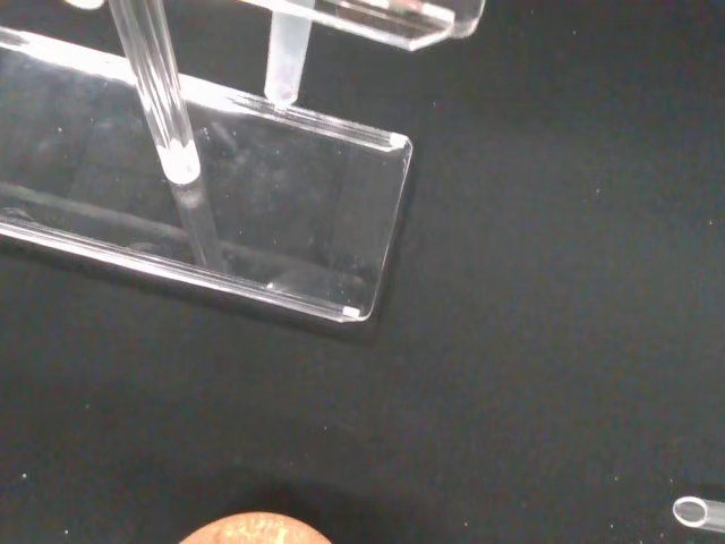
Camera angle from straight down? ~21°
